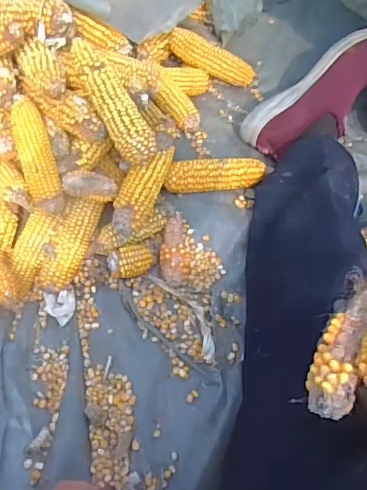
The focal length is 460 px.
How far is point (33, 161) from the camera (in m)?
0.615
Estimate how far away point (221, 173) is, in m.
0.674
